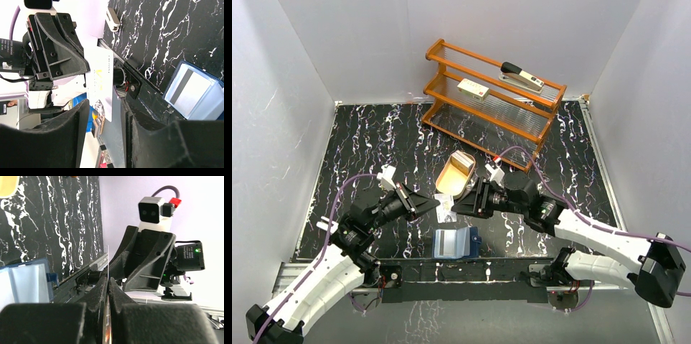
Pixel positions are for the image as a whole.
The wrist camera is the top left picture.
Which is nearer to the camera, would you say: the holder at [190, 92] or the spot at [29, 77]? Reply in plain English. Of the holder at [190, 92] and the spot at [29, 77], the one in front from the camera's view is the holder at [190, 92].
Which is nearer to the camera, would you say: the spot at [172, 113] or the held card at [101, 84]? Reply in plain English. Of the spot at [172, 113] and the held card at [101, 84], the one in front from the camera's view is the held card at [101, 84].
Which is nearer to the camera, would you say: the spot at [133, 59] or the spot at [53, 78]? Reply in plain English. Of the spot at [133, 59] and the spot at [53, 78], the one in front from the camera's view is the spot at [53, 78].
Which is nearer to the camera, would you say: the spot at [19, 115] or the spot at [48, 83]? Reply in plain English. Of the spot at [19, 115] and the spot at [48, 83], the one in front from the camera's view is the spot at [48, 83].
